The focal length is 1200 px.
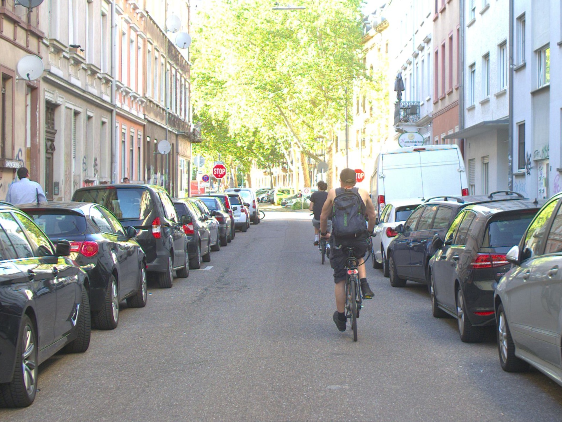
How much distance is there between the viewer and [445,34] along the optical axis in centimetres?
4864

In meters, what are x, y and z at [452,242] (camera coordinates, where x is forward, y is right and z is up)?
(14.50, 2.07, -0.38)

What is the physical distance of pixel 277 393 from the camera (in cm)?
907

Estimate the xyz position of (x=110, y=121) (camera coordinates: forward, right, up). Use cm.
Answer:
(3828, -541, 281)

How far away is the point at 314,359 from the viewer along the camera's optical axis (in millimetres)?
10972

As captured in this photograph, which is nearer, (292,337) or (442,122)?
(292,337)

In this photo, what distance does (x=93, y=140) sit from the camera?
35297 mm

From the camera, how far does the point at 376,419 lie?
321 inches

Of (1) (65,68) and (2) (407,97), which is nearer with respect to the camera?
(1) (65,68)

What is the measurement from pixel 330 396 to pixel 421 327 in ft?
16.7

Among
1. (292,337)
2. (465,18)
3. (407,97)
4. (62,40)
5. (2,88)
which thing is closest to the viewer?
(292,337)

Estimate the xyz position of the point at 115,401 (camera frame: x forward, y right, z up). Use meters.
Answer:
(8.96, -1.23, -1.40)

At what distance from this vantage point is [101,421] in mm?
8129

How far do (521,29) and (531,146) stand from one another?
317 centimetres

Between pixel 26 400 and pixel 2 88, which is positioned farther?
pixel 2 88

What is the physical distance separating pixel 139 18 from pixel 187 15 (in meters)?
13.1

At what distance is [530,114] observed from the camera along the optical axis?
30008 millimetres

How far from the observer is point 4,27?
24911 mm

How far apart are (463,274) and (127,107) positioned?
30065 mm

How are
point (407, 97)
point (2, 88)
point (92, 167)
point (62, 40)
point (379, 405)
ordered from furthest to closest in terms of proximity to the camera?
point (407, 97) > point (92, 167) > point (62, 40) > point (2, 88) > point (379, 405)

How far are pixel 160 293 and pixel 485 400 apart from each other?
10.3 metres

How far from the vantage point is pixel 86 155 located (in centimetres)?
3498

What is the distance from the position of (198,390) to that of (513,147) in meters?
25.5
